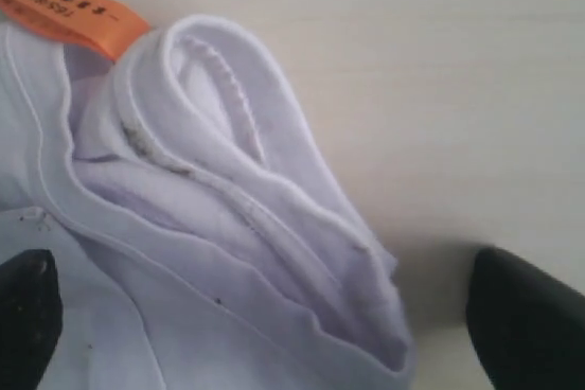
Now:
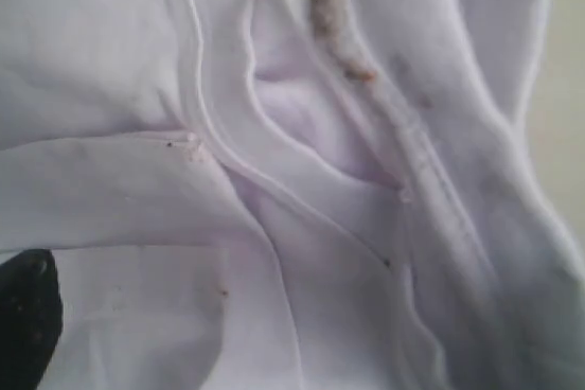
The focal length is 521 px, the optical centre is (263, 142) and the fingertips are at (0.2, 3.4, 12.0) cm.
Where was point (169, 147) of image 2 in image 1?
[21, 221]
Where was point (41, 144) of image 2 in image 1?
out of view
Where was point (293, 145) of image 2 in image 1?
[111, 207]
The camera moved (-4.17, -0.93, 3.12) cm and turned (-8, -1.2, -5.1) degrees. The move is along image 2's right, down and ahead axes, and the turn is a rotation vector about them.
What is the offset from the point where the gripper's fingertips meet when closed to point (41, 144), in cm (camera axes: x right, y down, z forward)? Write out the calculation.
Match in image 1: out of view, so can't triangulate
Depth ≈ 15.0 cm
Right of the camera = (x - centre x) · depth / focal length = (41 - 263) · 15.0 / 521 = -6.4 cm
Down from the camera = (y - centre y) · depth / focal length = (144 - 142) · 15.0 / 521 = 0.1 cm
From the fingertips = (right, down, depth) - fingertips = (-6.4, 0.1, 15.0) - (0.2, 3.4, 12.0) = (-6.6, -3.3, 3.0) cm
Would the fingertips close on that exact spot? no
